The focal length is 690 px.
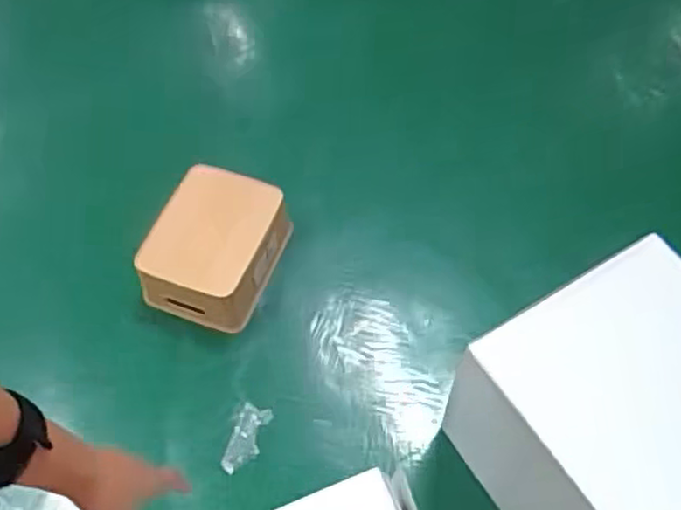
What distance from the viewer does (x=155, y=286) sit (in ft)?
3.591

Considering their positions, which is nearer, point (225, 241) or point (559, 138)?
point (225, 241)

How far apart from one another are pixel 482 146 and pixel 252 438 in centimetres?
83.2

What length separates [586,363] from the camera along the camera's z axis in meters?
0.799

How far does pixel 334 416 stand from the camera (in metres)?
1.057

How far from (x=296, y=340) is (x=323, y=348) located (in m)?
0.048

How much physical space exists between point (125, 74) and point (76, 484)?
1.696 m

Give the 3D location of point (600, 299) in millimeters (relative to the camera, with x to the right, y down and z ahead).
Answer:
(319, 54, 831)

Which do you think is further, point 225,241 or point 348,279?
point 348,279

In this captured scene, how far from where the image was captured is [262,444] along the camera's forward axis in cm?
103.5

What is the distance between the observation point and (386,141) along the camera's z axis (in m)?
1.450

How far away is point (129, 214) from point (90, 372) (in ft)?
1.401

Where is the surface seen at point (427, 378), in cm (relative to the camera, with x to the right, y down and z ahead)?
(13.7, 19.5, 107.4)

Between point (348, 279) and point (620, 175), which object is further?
point (620, 175)

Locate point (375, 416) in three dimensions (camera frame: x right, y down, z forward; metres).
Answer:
(0.054, 0.249, 1.053)

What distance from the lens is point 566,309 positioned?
0.828m

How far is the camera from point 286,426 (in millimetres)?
1049

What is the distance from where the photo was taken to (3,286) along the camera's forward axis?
1.526 meters

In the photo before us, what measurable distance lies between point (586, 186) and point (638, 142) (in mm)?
165

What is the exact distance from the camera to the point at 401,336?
111.1 cm

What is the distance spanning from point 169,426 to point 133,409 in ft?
0.224

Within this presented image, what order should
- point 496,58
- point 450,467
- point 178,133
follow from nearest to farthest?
point 450,467 → point 178,133 → point 496,58

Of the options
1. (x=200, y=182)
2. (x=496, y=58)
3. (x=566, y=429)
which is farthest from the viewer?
(x=496, y=58)
